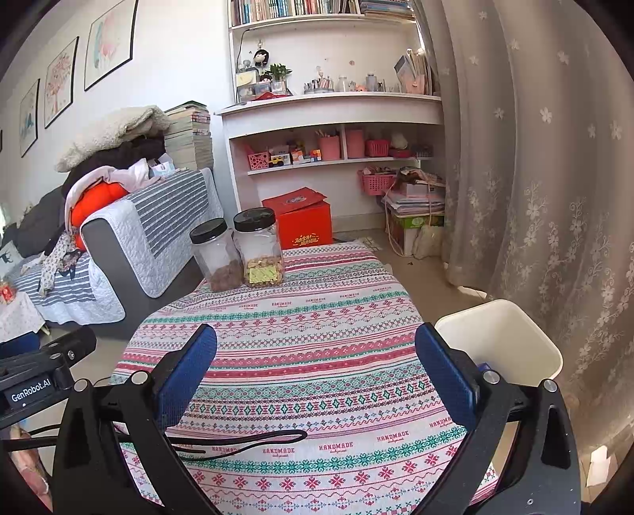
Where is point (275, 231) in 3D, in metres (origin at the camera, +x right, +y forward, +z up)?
(-0.092, 0.535, 0.061)

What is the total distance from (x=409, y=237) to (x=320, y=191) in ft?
1.911

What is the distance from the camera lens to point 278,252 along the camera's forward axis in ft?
1.864

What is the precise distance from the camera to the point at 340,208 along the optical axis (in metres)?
1.457

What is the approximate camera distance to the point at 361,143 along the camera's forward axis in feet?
3.721

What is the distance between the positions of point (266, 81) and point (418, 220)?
3.441 feet

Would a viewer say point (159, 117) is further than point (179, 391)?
Yes

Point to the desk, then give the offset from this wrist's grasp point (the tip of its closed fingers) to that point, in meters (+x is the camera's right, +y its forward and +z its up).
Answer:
(317, 337), offset (-0.001, 0.292, -0.104)

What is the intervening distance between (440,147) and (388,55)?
66.2 cm

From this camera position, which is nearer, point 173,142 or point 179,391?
point 179,391

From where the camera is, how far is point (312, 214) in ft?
3.432

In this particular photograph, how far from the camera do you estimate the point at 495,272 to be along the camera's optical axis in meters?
0.625

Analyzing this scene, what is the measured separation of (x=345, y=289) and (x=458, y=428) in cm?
36.9

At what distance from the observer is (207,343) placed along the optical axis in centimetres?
9.9

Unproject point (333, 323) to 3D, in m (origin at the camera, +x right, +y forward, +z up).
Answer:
(0.030, 0.448, -0.121)

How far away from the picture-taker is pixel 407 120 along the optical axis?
838 millimetres

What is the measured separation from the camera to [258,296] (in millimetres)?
537

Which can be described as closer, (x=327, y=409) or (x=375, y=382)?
(x=327, y=409)
